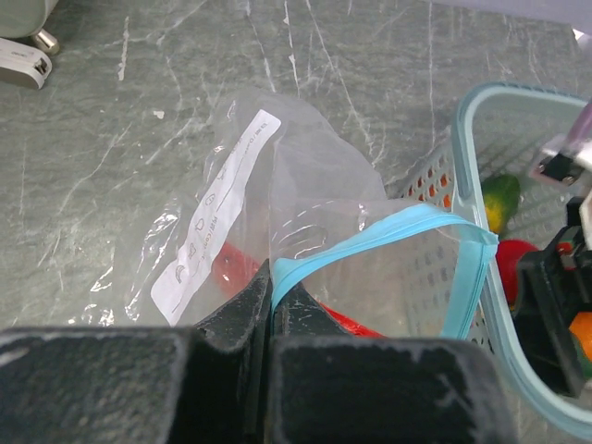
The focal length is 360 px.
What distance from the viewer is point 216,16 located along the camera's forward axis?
511 millimetres

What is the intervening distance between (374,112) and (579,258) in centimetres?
34.8

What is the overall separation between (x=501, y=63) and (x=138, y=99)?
601 millimetres

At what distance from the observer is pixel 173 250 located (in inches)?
15.12

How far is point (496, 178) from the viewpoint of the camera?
0.436 meters

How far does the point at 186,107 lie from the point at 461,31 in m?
0.506

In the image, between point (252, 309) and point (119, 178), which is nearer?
point (252, 309)

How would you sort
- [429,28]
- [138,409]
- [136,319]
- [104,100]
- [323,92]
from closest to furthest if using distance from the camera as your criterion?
[138,409] < [136,319] < [104,100] < [323,92] < [429,28]

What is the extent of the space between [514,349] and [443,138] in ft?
1.197

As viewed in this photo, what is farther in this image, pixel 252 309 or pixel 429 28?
pixel 429 28

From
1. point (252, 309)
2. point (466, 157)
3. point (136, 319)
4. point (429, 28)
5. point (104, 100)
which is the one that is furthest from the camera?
point (429, 28)

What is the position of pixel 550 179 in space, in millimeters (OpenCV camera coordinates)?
(175, -31, 246)

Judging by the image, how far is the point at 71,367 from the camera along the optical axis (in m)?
0.032

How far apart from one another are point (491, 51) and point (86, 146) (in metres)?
0.665

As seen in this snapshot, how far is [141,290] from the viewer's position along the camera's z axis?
36.2 centimetres

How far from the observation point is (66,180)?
381 mm

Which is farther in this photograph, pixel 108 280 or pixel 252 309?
pixel 108 280

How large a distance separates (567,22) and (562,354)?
0.779 m

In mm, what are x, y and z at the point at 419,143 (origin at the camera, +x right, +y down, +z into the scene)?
(179, -116, 519)

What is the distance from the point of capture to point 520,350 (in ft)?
0.813

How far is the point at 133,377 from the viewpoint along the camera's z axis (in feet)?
0.104

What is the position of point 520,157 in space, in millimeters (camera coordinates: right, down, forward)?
(262, -78, 418)

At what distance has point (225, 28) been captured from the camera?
506 mm
